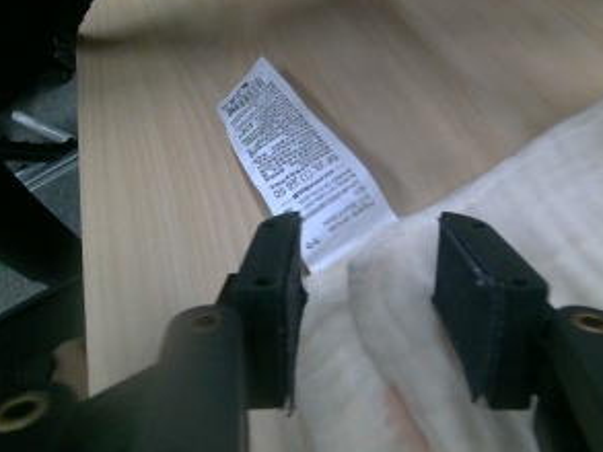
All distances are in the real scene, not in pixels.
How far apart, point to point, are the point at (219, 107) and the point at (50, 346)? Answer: about 11 inches
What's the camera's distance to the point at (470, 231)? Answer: about 3 inches
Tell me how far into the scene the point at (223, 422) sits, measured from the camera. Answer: about 2 inches
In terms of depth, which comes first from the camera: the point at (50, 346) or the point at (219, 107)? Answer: the point at (219, 107)
